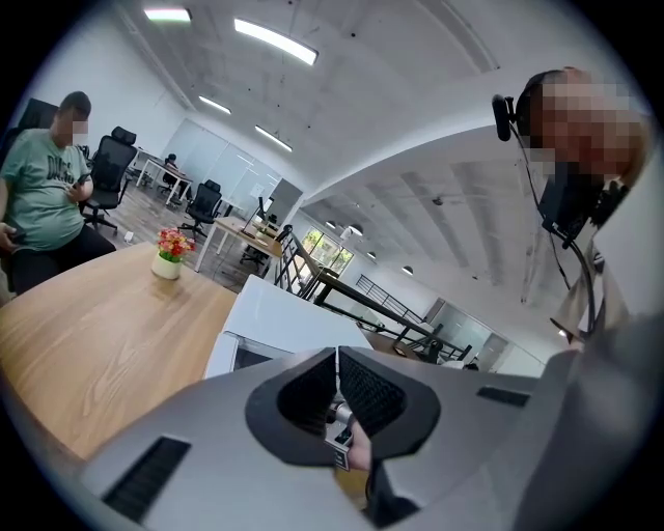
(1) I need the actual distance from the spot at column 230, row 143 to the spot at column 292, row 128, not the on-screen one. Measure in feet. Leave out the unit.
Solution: 6.2
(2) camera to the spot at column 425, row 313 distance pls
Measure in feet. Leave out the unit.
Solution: 18.6
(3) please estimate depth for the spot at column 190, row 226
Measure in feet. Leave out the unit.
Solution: 7.1
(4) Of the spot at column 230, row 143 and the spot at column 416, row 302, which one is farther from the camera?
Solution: spot at column 416, row 302
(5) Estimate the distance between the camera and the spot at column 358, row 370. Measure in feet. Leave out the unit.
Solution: 0.3
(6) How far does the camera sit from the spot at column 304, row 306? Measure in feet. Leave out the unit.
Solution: 1.6
